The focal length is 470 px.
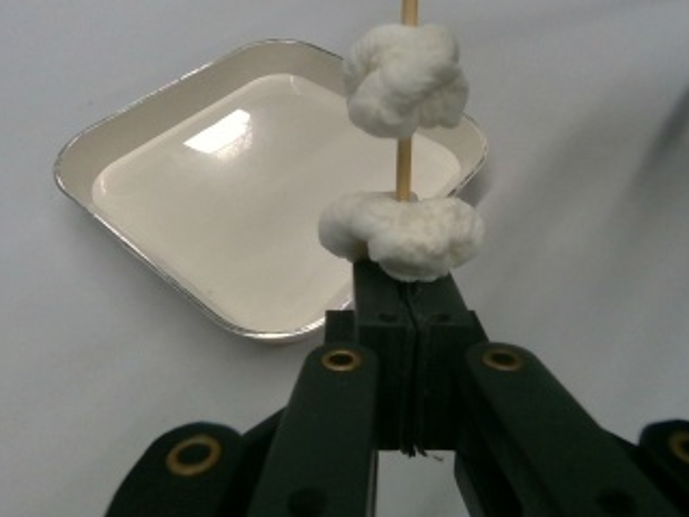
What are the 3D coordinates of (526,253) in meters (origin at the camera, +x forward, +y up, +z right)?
(0.195, 0.002, 0.076)

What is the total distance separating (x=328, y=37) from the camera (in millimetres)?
304

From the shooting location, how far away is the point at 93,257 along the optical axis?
0.192 meters

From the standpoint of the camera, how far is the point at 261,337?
15.0 cm

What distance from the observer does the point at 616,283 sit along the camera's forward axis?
0.187 metres

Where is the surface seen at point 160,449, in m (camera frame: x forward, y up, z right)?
(0.059, -0.024, -0.023)

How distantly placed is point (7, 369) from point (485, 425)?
168 mm

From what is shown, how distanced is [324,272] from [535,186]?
0.366 ft

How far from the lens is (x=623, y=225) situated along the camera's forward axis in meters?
0.206

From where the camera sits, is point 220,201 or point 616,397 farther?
point 220,201

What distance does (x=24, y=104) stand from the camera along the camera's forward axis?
25.5 centimetres

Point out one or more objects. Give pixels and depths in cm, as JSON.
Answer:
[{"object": "skewer", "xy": [405, 171], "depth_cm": 11.1}]

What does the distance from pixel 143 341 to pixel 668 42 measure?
0.362 meters

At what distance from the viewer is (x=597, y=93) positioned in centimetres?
26.8

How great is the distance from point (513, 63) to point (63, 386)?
11.36 inches

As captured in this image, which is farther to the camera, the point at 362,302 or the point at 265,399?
the point at 265,399

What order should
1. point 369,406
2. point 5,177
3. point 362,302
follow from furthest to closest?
1. point 5,177
2. point 362,302
3. point 369,406

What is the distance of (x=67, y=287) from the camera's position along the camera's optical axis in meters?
0.182
